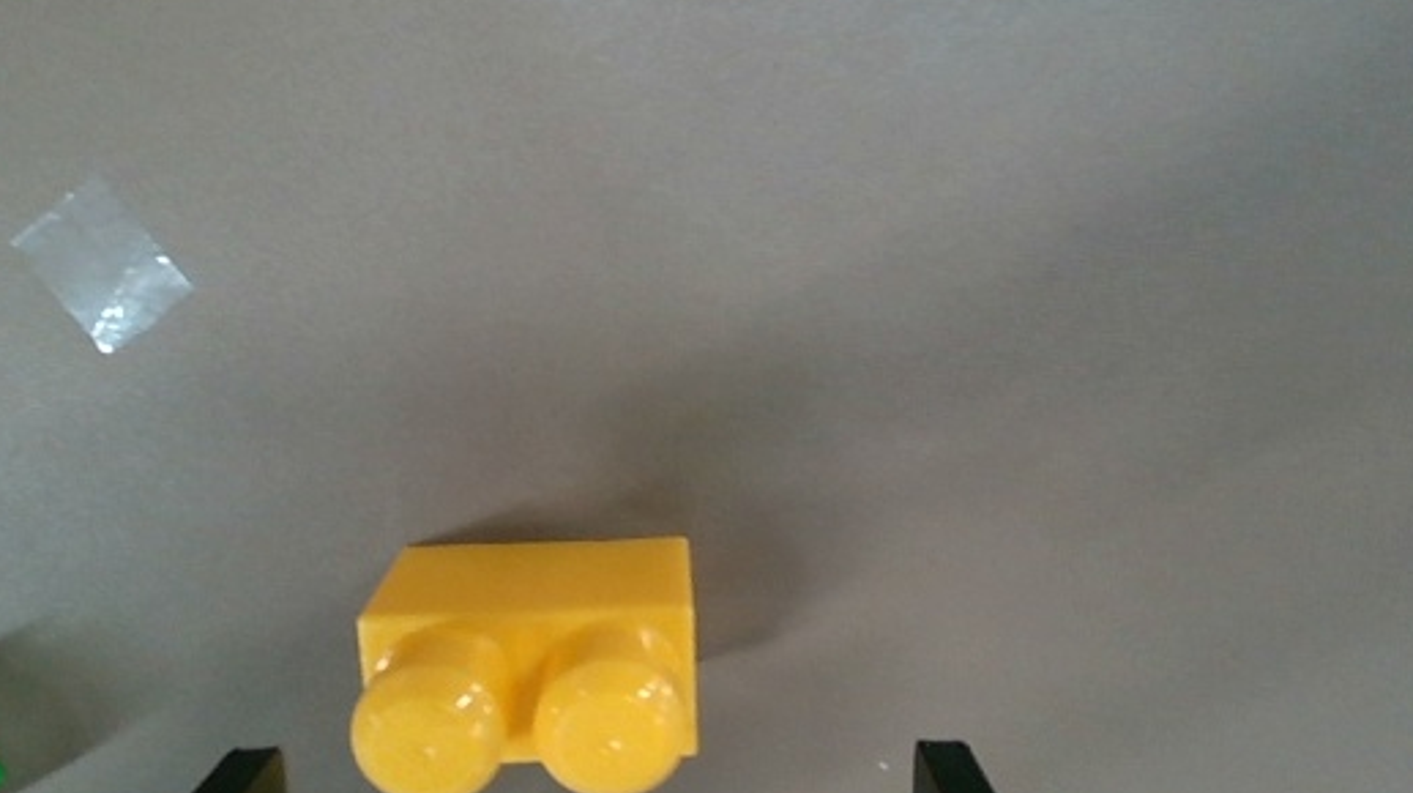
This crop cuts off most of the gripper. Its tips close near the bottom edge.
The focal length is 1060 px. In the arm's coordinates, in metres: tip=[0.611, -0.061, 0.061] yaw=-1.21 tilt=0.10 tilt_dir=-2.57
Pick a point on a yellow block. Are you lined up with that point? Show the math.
Yellow block: pixel (545, 654)
Spot straight below the gripper: (610, 707)
Error right in the image: about -0.013 m
Error up in the image: about 0.002 m
Image right, in the arm's axes = (cos(yaw), sin(yaw)) = (cos(-1.21), sin(-1.21)) = (0.353, -0.936)
Image up, in the arm's axes = (-sin(yaw), cos(yaw)) = (0.936, 0.353)
Move = error right * image right + error up * image up = -0.013 * (0.353, -0.936) + 0.002 * (0.936, 0.353) = (-0.003, 0.013) m
New position = tip + move = (0.611, -0.061) + (-0.003, 0.013) = (0.608, -0.048) m
Distance to move = sqrt((-0.003)^2 + 0.013^2) = 0.013 m
Lined up (within 0.02 m)? 0.013 < 0.02, so yes
